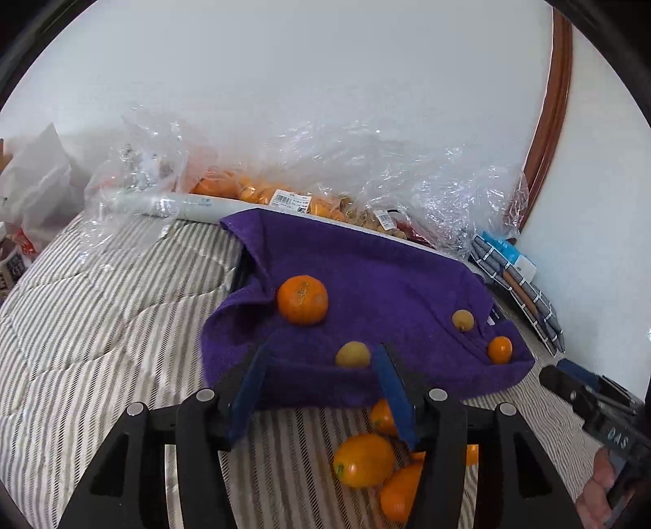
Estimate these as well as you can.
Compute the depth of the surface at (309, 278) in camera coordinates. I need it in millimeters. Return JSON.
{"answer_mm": 203}
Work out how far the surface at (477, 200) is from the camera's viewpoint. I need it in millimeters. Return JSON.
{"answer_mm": 347}
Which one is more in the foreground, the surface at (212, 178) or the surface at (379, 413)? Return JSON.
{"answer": "surface at (379, 413)"}
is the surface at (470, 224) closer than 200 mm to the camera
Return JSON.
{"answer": false}
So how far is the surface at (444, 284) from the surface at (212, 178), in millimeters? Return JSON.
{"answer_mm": 374}
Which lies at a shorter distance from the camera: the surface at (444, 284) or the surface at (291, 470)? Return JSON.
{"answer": "surface at (291, 470)"}
